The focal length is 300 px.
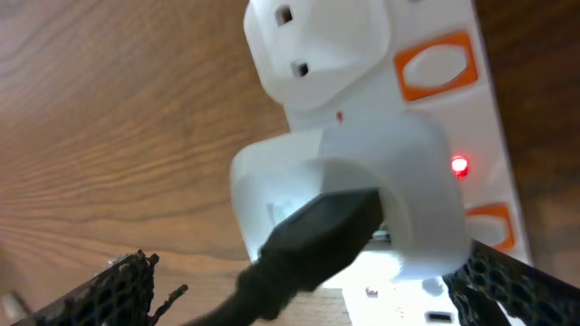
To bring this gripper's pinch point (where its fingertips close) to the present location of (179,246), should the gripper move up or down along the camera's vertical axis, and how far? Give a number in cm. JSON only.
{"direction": "down", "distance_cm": 2.7}

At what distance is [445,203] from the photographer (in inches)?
2.64

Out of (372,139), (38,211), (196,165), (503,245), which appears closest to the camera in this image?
(372,139)

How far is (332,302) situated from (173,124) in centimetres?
14.0

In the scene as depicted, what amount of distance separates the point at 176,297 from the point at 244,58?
0.643 ft

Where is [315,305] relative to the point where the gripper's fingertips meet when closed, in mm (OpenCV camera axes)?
(16, 47, 71)

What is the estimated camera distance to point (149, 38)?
17.3 cm

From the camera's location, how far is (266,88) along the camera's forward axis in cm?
11.1

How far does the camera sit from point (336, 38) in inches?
3.65

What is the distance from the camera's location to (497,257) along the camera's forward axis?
0.253 ft

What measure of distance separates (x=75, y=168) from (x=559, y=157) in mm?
322

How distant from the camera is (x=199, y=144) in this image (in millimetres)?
176

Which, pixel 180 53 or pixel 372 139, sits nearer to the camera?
pixel 372 139

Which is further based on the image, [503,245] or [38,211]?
[38,211]

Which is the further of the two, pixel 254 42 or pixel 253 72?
pixel 253 72

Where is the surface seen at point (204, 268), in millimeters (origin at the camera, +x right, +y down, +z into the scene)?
(-59, 76, 207)

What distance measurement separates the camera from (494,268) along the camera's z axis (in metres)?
0.073

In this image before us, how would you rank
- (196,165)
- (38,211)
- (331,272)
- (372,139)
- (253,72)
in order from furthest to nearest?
(38,211)
(196,165)
(253,72)
(372,139)
(331,272)

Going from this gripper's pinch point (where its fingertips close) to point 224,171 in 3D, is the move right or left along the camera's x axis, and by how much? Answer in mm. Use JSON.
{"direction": "left", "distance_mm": 37}

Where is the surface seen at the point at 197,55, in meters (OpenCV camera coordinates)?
(-0.049, -0.058, 0.159)

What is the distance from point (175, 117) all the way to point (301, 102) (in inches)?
4.12

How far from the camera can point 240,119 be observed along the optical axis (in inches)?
6.17

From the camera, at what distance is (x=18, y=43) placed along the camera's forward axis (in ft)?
0.811

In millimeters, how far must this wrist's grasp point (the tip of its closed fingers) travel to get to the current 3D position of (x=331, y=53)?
71

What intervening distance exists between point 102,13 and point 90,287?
186 millimetres

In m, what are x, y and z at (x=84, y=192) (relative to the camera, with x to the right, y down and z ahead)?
(-0.182, 0.028, 0.262)

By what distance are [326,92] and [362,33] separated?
0.84 inches
